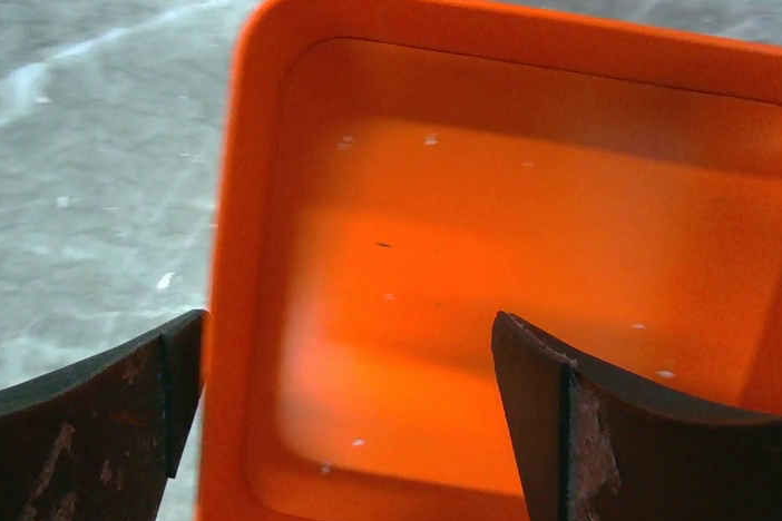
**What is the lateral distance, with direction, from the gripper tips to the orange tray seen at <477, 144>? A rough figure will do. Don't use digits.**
right: four centimetres

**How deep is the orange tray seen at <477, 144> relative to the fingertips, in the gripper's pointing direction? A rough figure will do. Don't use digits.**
six centimetres

